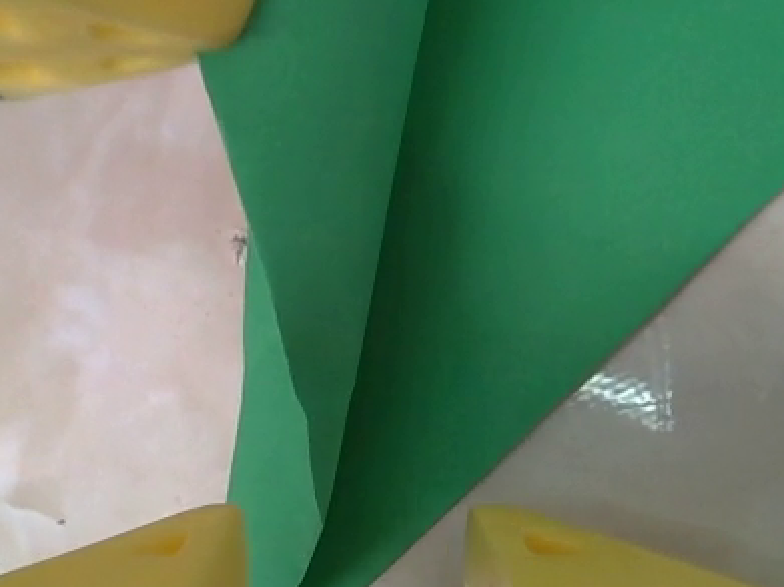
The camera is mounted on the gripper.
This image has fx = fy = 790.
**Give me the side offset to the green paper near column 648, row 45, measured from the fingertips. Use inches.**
1.7 in right.

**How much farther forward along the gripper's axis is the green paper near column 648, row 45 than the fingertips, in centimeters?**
4.8 cm.

